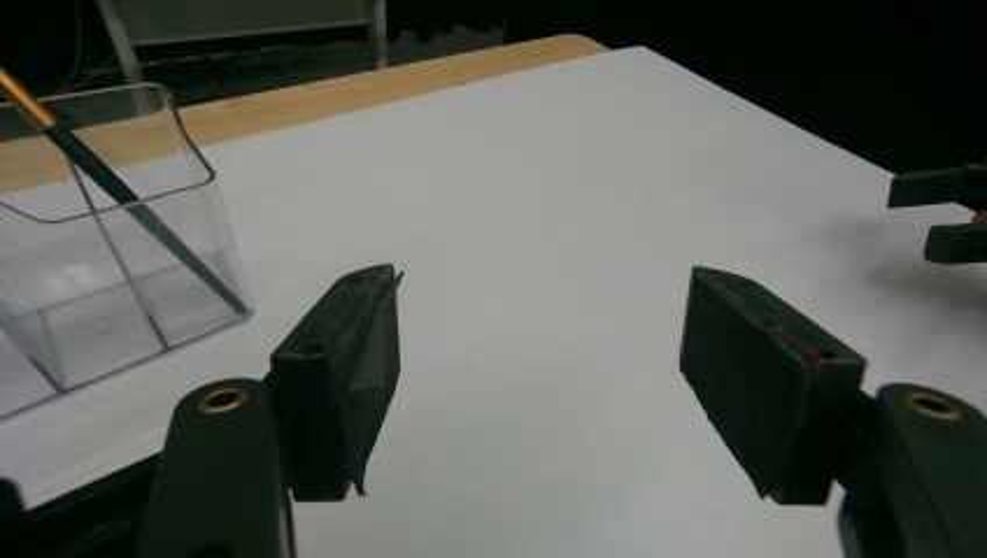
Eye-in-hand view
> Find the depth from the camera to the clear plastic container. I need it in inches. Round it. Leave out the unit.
8
